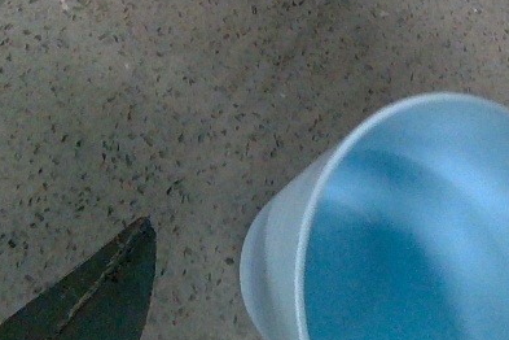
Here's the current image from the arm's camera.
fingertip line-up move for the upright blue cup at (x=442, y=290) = right 2.7 cm, down 5.2 cm
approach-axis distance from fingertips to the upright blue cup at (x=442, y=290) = 3.1 cm
